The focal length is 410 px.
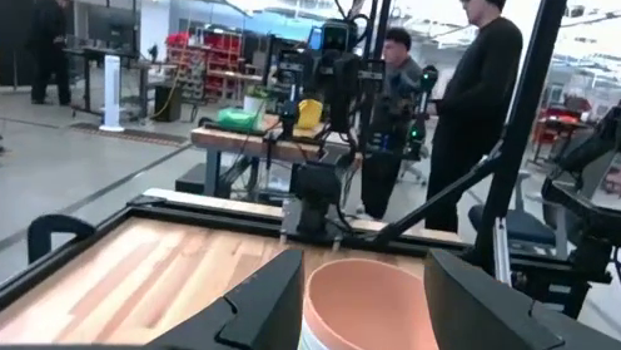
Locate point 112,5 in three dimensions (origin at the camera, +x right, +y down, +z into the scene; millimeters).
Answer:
(-2425, -2065, 5211)

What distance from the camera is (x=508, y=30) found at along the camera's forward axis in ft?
5.53

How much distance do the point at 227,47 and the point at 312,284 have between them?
549.2 centimetres

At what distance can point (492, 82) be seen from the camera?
1.68m

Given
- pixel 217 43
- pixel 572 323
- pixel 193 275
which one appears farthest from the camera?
pixel 217 43

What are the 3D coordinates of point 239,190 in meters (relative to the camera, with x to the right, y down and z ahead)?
(-0.520, 0.115, 3.046)

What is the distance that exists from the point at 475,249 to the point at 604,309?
2.40 meters

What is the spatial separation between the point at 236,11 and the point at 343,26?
5149 mm

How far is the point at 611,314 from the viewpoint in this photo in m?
2.44

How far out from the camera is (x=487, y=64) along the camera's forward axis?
1699 millimetres

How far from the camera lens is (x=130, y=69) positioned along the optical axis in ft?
17.94

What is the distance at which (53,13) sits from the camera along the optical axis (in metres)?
5.00

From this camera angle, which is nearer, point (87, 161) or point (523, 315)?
point (523, 315)

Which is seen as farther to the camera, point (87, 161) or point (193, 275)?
point (87, 161)

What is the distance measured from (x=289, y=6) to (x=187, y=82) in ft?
5.57

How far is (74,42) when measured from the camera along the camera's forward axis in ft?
17.03

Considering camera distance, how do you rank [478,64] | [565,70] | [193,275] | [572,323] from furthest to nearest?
[565,70] > [478,64] > [193,275] > [572,323]

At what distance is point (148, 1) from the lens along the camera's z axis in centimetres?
539.3

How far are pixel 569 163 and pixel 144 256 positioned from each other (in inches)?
38.49

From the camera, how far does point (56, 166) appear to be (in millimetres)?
3875

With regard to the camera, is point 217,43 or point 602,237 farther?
point 217,43

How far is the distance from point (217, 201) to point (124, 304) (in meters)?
0.44

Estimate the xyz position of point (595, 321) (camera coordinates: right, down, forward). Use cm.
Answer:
(174.6, 89.6, 231.7)
